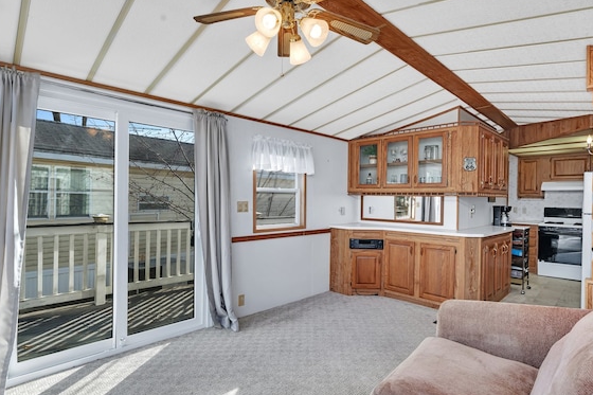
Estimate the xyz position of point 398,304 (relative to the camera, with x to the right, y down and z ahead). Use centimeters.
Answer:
(126, 131, 414)

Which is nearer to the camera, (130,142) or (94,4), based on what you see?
(94,4)

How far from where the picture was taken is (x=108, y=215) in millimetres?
2920

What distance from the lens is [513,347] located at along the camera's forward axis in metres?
1.78

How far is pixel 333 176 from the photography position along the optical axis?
4816 mm

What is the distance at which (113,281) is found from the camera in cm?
288

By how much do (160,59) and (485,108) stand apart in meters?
3.60

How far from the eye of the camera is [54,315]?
301 cm

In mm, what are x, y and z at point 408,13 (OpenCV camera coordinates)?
(706, -1161, 2108)

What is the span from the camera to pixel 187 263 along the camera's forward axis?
365 centimetres

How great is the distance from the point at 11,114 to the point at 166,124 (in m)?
1.13

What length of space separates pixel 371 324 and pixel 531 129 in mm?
3711

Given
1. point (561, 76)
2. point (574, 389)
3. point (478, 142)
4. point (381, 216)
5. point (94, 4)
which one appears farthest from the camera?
point (381, 216)

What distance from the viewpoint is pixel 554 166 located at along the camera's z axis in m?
5.95

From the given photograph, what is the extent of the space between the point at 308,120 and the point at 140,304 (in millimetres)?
2698

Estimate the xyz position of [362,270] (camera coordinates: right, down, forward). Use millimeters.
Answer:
(889, 978, 4524)

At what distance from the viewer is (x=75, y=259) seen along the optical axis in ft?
10.4

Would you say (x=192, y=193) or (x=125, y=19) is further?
(x=192, y=193)

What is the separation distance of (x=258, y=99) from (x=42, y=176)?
1.85m

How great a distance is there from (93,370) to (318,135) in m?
3.40

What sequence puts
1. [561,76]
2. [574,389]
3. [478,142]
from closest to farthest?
[574,389] → [561,76] → [478,142]

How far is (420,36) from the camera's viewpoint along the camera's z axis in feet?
7.89

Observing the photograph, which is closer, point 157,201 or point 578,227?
point 157,201
